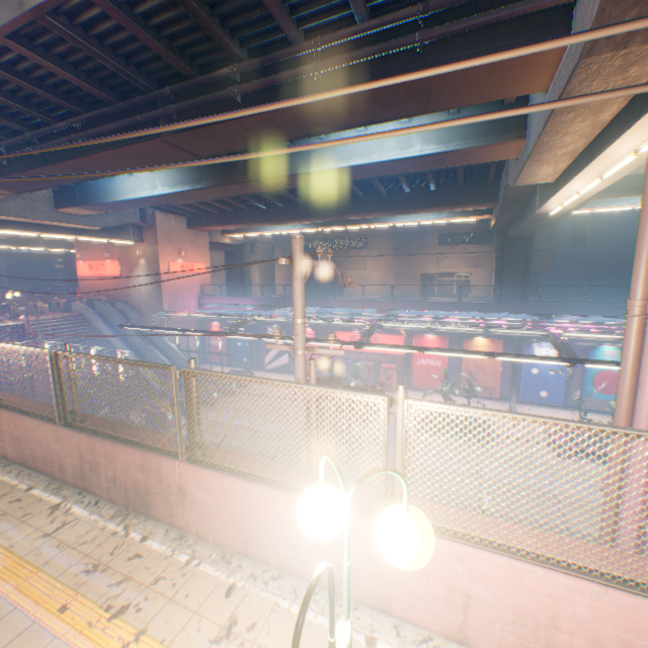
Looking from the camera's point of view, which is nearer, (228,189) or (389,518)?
(389,518)

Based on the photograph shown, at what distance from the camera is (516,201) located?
19000 millimetres

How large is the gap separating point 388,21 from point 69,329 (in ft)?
96.8

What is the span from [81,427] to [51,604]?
7.03 ft

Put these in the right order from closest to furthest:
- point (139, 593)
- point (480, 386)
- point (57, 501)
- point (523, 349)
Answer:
point (139, 593) < point (57, 501) < point (523, 349) < point (480, 386)

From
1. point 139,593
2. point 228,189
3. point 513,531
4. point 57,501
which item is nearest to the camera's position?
point 513,531

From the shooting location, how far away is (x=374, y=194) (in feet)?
80.3

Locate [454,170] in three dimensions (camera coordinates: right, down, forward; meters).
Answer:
(8.11, -9.56, 20.19)

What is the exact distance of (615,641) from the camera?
240 cm

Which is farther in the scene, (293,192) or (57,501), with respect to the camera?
(293,192)

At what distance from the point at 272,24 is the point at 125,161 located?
8.34 metres

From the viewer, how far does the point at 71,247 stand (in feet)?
121

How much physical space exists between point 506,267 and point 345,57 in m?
27.9

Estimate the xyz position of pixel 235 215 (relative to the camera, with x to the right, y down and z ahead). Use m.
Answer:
(-8.13, -9.98, 29.72)

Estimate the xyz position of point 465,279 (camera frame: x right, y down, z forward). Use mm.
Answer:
(18541, -5782, 42531)

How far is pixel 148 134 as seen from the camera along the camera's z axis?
8.59ft

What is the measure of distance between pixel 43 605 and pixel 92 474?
1.79 meters

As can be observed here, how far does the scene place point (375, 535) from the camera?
3.08 metres

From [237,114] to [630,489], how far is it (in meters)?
5.78

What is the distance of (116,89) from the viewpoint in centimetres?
1073

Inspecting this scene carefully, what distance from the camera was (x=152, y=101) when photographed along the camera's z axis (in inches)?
410

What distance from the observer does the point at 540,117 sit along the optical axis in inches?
348

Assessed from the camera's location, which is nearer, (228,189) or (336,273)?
(336,273)
